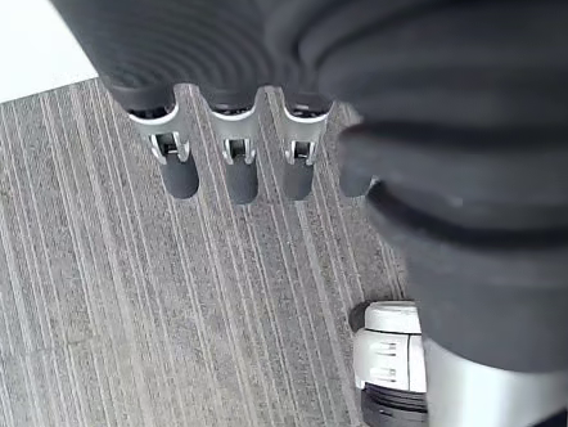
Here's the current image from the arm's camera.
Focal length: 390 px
Query: How far away does the spot at pixel (135, 1) sit from the point where this was shot? Roughly is fine. Spell it out.
Result: Seven centimetres.
Query: what depth is the grey striped floor seen at (40, 295) at
Roughly is fine. Spell it out.
Result: Sixty-one centimetres.
Query: Depth estimate for the spot at pixel (291, 295), please. Roughly is fine. Spell it out.
Result: Sixty-one centimetres.
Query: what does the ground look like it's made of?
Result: carpet, by the look of it
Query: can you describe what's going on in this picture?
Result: a dark robotic hand with jointed fingers hangs over a grey carpet with thin streaky lines. a white and black part that looks like a robot foot sits on the floor at the lower right, and there's a plain white area in the top left corner. nothing seems to be held in the fingers.
